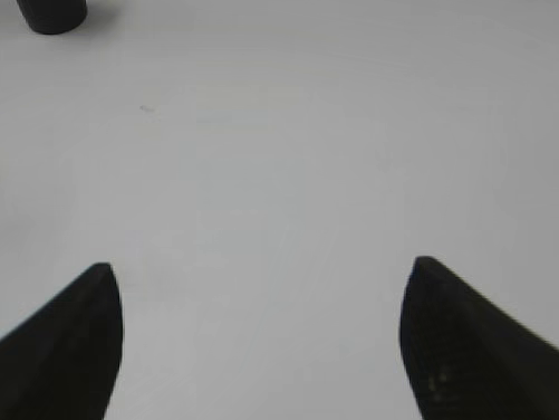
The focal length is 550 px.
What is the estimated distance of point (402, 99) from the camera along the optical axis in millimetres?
449

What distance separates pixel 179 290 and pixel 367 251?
4.93 inches

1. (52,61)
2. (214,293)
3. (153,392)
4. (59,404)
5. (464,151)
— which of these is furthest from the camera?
(52,61)

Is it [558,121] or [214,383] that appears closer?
[214,383]

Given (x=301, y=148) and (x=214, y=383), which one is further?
(x=301, y=148)

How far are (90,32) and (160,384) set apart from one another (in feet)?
1.113

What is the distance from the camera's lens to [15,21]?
20.02 inches

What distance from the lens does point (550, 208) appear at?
386 mm

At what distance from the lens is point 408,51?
48.5 cm

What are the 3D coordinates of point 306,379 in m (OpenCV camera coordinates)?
(0.015, 0.096, 0.316)

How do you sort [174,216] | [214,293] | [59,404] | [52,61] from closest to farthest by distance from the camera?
[59,404] → [214,293] → [174,216] → [52,61]

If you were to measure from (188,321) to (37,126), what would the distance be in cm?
21.3

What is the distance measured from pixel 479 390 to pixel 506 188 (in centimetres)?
33.5

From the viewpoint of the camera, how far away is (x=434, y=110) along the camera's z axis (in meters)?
0.443

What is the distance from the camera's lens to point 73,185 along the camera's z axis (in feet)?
1.299

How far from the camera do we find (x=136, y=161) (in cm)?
40.9

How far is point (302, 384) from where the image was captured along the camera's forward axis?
0.314 metres

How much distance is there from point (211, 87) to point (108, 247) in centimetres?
16.7

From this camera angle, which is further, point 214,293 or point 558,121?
point 558,121

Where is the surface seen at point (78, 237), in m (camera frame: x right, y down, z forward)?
(-0.136, 0.018, 0.370)

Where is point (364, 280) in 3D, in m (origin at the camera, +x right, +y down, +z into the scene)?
(0.054, 0.045, 0.352)

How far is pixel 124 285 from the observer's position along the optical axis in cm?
34.9

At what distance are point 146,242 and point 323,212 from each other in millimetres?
122
